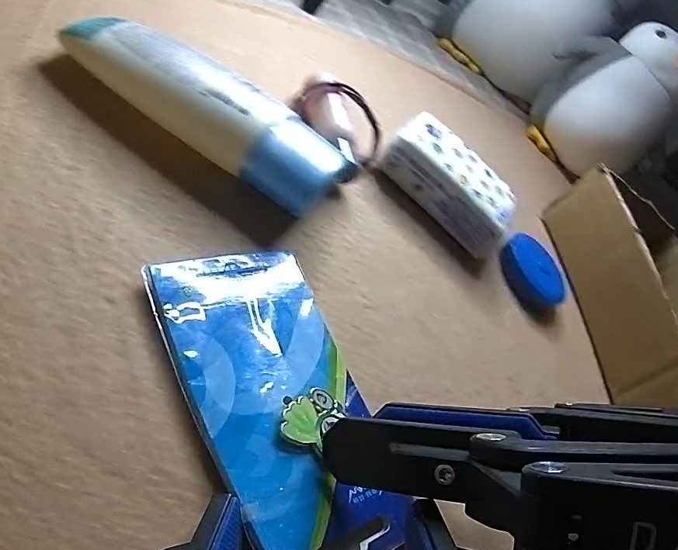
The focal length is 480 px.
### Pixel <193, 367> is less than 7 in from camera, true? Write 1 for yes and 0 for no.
1

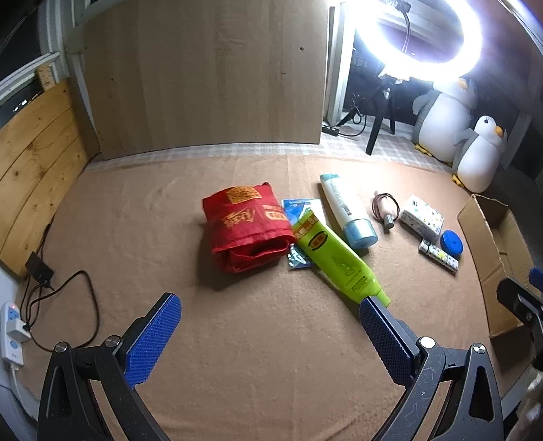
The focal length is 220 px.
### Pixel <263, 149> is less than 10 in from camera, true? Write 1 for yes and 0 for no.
0

